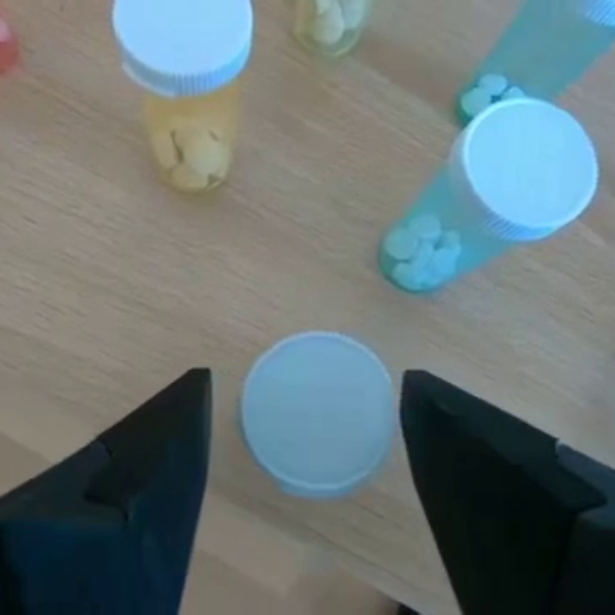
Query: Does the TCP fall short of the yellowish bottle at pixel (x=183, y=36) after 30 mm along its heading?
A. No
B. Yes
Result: A.
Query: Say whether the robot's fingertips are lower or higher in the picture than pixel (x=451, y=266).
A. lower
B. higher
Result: A.
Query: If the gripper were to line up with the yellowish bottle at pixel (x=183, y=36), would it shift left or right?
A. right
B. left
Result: B.
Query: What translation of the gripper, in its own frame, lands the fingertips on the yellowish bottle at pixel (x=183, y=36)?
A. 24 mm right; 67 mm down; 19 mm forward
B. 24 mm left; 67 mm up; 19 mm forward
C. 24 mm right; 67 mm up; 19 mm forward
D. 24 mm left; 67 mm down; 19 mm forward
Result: B.
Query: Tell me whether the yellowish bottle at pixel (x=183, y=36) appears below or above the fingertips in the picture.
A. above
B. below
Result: A.
